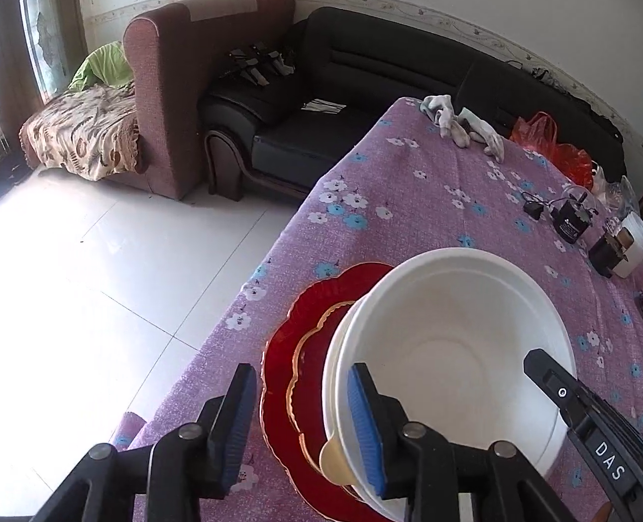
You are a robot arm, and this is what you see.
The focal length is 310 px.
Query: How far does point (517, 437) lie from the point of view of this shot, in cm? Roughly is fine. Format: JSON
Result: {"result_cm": 14}
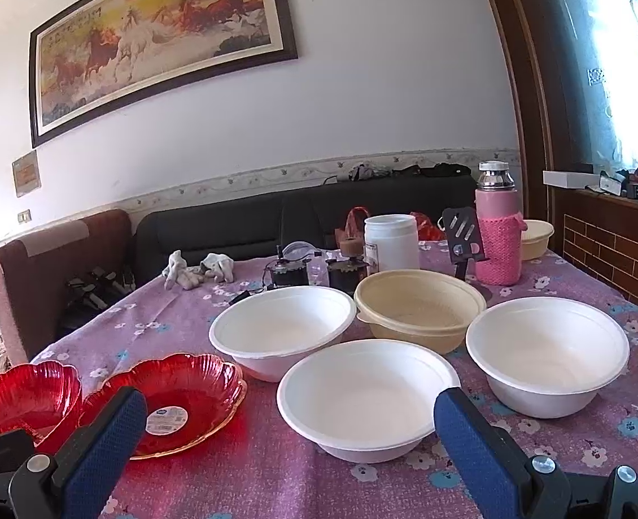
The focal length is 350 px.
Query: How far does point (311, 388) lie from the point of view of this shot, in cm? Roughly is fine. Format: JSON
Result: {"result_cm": 26}
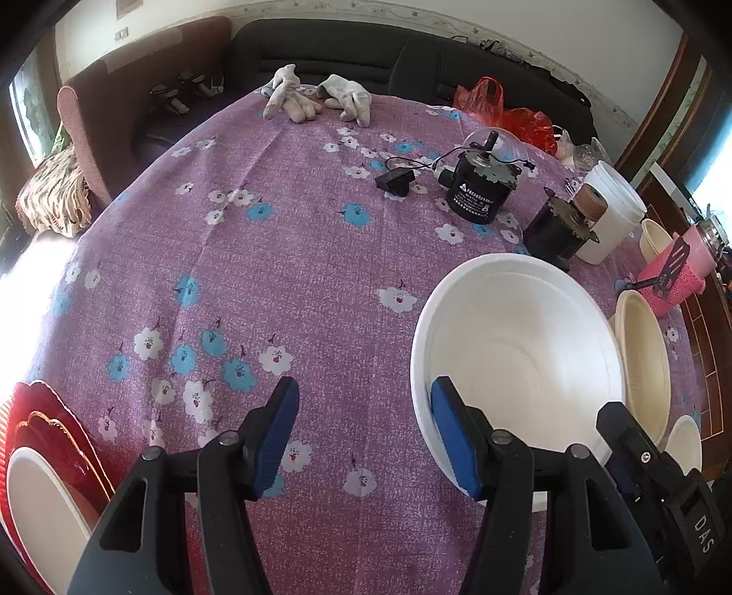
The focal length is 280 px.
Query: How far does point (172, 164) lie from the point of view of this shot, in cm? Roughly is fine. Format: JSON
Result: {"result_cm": 23}
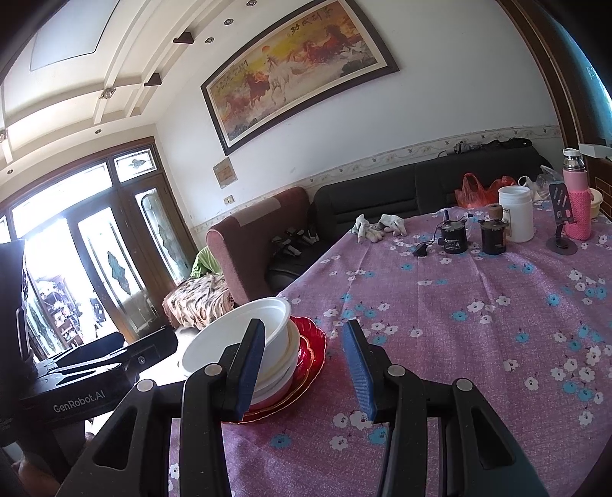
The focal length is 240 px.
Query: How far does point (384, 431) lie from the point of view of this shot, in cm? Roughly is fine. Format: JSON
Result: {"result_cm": 18}
